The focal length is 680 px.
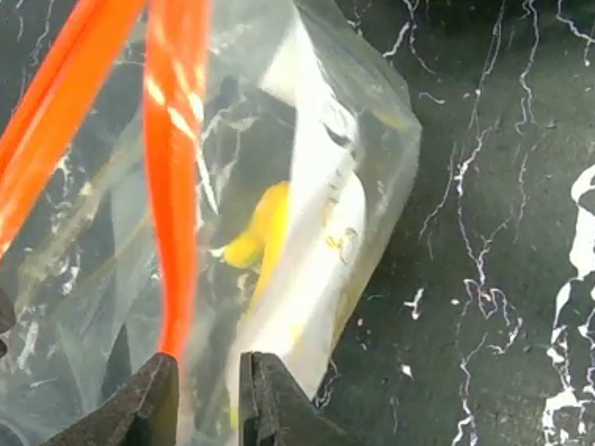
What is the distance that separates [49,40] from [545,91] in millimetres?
320

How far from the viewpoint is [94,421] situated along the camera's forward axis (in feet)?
0.318

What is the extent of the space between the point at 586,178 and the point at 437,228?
0.070 m

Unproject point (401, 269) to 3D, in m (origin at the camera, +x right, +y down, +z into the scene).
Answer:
(0.052, 0.024, 0.352)

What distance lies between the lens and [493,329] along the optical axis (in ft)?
1.087

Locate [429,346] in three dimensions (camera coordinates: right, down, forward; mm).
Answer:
(65, 62, 344)

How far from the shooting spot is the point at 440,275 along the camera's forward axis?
34.4 centimetres

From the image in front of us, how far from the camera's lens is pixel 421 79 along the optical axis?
0.353 meters

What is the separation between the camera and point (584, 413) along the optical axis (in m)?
0.313

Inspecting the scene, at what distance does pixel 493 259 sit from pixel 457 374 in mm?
59

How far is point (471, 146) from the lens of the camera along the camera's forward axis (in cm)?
34.1

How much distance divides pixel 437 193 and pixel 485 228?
29 mm

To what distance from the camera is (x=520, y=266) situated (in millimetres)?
328

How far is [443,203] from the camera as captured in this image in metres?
0.345

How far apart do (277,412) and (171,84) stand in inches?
2.73

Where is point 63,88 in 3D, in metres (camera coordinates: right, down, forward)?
(-0.047, -0.027, 0.135)

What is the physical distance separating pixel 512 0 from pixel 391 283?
145 millimetres

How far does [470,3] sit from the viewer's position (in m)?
0.345
